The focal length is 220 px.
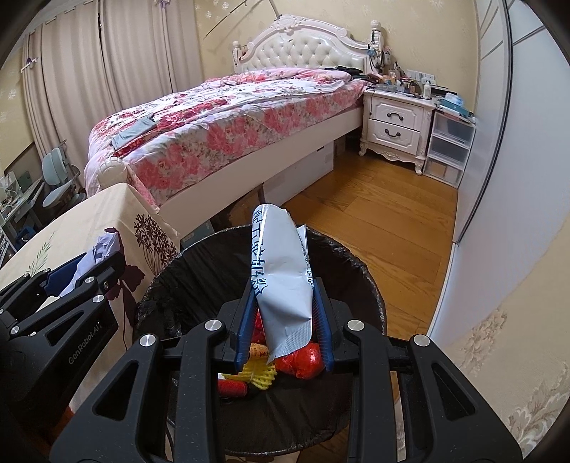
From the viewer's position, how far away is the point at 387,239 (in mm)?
991

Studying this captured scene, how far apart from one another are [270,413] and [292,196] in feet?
3.86

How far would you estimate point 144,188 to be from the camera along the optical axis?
0.53m

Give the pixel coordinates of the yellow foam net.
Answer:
[256, 374]

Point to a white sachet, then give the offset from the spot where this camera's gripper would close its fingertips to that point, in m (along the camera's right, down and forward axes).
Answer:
[281, 271], offset (-0.003, -0.015, -0.015)

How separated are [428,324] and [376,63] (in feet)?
6.22

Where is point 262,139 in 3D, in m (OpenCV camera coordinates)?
(-0.097, -0.375, 0.861)

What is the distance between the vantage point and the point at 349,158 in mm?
1622

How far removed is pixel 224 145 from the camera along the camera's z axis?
28.91 inches

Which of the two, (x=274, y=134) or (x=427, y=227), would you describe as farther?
(x=427, y=227)

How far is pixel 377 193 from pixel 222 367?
4.485 feet

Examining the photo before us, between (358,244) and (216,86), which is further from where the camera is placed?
(216,86)

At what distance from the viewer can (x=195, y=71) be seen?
2.32 m

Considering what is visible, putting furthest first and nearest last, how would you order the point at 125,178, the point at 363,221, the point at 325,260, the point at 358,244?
the point at 363,221, the point at 358,244, the point at 125,178, the point at 325,260

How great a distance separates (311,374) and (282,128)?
0.95 meters

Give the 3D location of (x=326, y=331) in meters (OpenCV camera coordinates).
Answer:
(0.015, 0.038, 0.076)

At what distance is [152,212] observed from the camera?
0.38 m

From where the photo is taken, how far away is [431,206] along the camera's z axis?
1144mm

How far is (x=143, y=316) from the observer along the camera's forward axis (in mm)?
199
